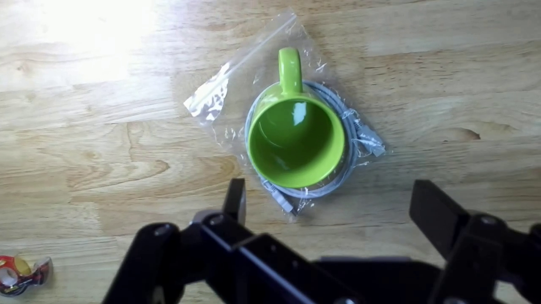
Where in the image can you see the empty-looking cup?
(296,143)

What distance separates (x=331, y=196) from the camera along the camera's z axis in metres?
0.385

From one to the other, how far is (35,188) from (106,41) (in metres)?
0.226

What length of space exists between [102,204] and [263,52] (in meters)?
0.293

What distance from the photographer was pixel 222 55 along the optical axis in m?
0.362

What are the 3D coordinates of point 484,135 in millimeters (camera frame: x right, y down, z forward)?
(242, -20, 353)

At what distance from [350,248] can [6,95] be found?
481mm

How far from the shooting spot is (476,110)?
0.348 meters

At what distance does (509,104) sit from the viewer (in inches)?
13.53

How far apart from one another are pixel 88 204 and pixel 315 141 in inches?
12.43

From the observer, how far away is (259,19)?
350 millimetres

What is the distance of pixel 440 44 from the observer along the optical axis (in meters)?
0.338

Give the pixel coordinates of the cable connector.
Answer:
(370, 141)

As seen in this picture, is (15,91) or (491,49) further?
(15,91)

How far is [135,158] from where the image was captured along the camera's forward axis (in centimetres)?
39.9

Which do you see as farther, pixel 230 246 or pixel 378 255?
pixel 378 255

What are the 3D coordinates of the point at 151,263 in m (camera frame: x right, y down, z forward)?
(-0.035, 0.032, 0.091)

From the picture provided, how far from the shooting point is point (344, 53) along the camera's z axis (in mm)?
349

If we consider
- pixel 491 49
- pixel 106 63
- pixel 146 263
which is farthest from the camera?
pixel 106 63
